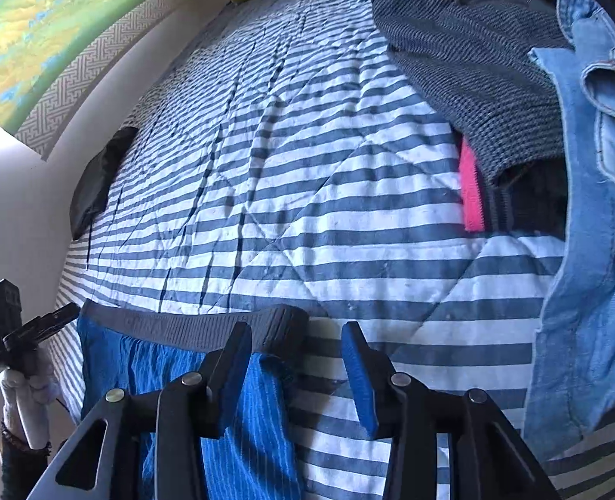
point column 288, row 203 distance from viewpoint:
18 cm
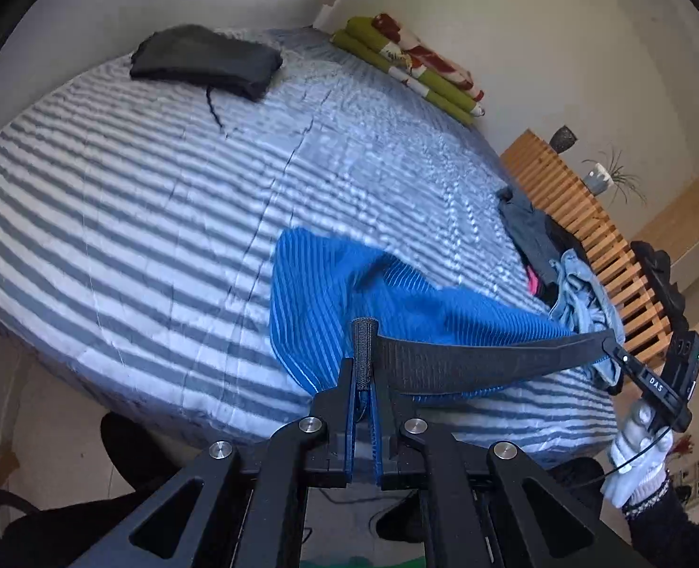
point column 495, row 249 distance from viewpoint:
54 cm
